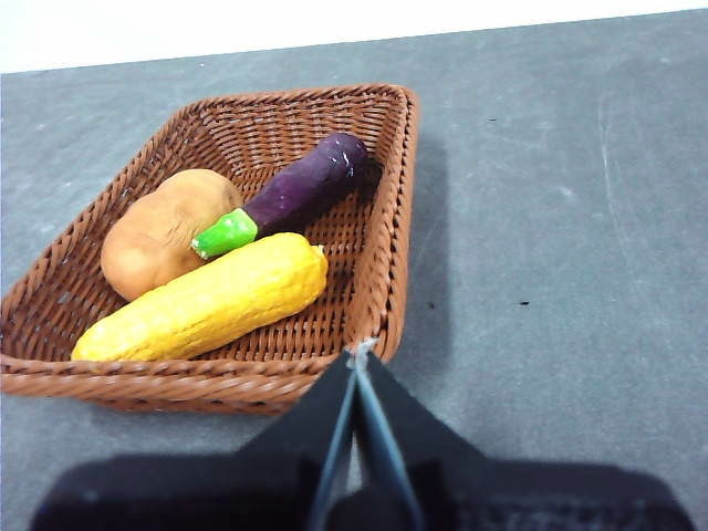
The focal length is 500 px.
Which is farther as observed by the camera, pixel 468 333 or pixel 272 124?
pixel 272 124

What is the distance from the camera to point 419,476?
65 mm

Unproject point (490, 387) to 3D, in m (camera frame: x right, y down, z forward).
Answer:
(0.063, 0.061, 0.246)

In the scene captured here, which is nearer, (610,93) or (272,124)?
(272,124)

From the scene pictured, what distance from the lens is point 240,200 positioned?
0.303 m

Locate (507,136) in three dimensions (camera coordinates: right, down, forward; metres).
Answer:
(0.126, -0.111, 0.435)

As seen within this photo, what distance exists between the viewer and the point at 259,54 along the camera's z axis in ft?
2.301

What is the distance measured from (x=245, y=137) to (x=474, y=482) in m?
0.396

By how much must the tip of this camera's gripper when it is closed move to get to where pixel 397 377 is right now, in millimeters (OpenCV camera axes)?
(18, 33, 123)

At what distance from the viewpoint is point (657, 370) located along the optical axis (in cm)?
24.2

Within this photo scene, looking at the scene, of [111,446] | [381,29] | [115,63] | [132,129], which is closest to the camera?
[111,446]

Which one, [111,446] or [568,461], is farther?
[111,446]

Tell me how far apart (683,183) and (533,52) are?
297mm

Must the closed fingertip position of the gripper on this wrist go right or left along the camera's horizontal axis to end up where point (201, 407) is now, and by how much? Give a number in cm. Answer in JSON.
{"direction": "left", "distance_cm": 7.3}

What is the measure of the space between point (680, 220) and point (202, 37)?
65.8cm

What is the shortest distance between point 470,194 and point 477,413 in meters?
0.188

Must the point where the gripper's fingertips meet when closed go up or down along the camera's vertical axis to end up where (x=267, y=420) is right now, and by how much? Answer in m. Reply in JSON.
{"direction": "down", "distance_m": 0.051}

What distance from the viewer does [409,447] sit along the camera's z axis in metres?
0.081

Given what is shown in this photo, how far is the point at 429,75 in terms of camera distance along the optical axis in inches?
22.27

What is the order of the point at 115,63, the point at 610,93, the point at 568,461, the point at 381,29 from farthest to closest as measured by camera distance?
the point at 115,63 → the point at 381,29 → the point at 610,93 → the point at 568,461

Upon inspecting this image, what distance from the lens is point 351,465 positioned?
22.0cm

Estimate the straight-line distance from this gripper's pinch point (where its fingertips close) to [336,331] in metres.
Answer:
0.139

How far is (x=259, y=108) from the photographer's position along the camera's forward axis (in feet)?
1.320

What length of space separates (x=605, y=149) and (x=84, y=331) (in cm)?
38.7

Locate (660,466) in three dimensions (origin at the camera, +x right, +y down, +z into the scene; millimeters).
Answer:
(124, 84, 208)

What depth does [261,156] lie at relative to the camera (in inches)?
16.45

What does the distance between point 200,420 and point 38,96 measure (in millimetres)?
634
